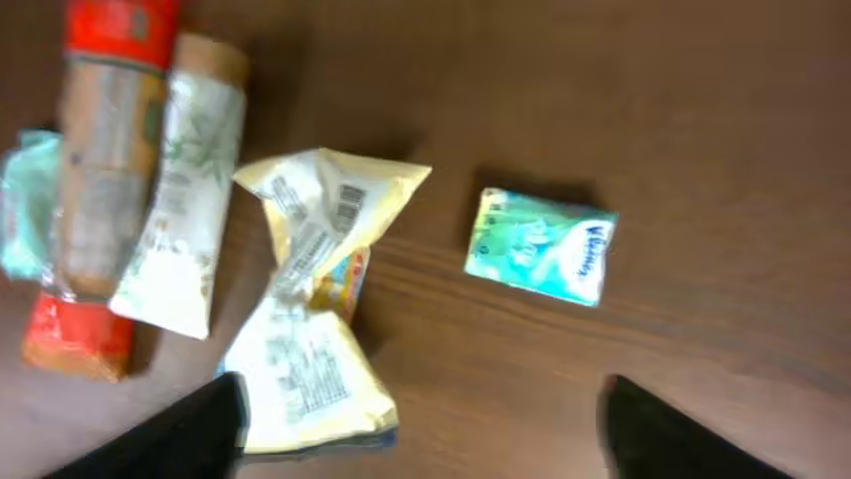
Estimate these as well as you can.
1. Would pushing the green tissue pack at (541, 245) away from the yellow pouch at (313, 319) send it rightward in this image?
yes
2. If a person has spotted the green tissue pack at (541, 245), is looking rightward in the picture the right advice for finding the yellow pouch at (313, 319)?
no
